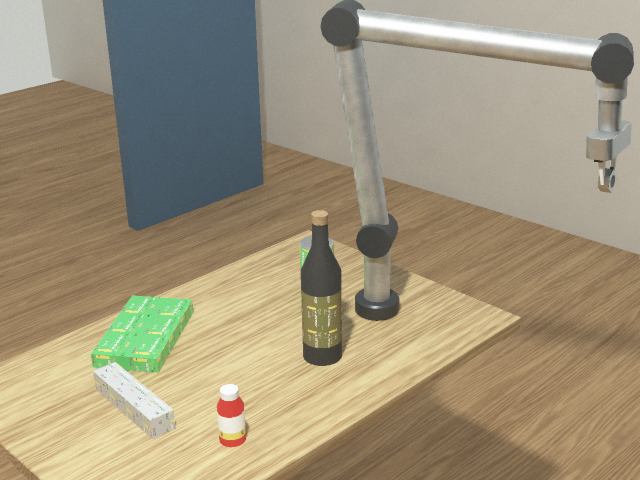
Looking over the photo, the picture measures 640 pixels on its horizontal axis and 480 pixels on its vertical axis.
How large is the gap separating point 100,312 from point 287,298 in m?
1.776

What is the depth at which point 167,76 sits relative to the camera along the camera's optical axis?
4185mm

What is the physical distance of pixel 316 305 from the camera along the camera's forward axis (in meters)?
1.767

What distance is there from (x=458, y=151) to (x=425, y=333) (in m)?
2.666

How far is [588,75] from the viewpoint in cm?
390.2

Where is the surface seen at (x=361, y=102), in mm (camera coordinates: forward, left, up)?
(1801, -78, 259)

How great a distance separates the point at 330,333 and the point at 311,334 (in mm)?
36

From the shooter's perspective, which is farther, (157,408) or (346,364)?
(346,364)

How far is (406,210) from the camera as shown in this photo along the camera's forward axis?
447.7cm

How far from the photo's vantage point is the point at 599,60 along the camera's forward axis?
163.8 centimetres

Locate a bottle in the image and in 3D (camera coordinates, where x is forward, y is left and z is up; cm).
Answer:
[231, 417], at (157.8, 14.6, -29.3)

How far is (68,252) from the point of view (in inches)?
162.92

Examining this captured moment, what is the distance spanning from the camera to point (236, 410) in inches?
62.07

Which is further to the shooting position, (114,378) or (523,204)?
(523,204)

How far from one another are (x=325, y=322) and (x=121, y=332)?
1.368 feet

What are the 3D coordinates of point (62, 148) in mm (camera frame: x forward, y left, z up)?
(5340, 1439, 511)

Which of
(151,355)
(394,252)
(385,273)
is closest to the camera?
(151,355)

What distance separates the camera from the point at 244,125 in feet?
15.068
